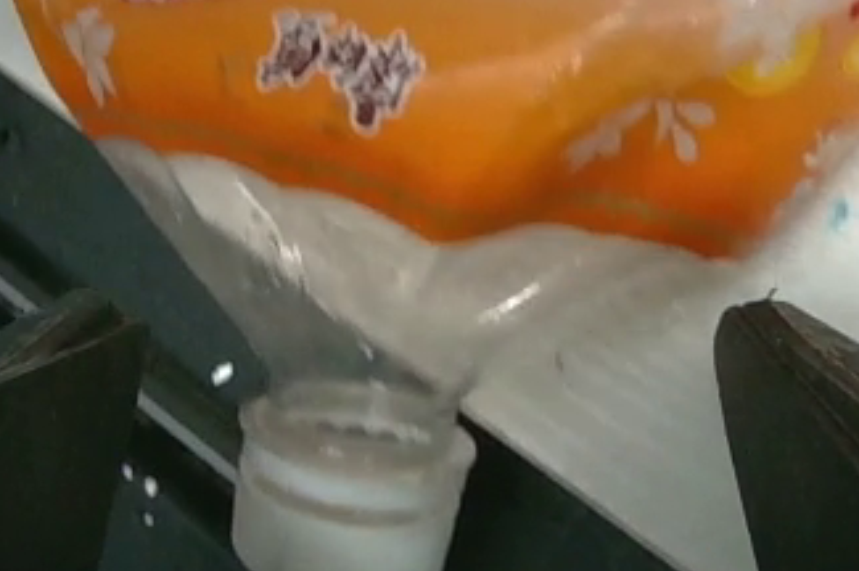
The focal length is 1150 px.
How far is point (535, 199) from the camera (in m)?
0.118
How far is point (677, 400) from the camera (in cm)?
15.5
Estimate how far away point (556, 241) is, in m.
0.128
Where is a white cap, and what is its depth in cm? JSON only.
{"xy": [352, 474], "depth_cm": 14.2}
